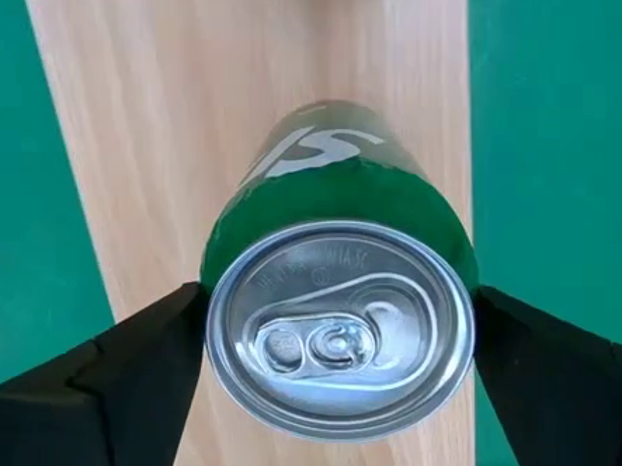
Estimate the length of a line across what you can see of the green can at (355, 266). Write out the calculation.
Actual size ≈ 6.2 cm
Opposite edges: (218, 376), (442, 198)
Size in pixels = sqrt((442 - 218)^2 + (376 - 198)^2) = 286 px
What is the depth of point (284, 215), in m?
0.093
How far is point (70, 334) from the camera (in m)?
0.304
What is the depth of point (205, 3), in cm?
20.0
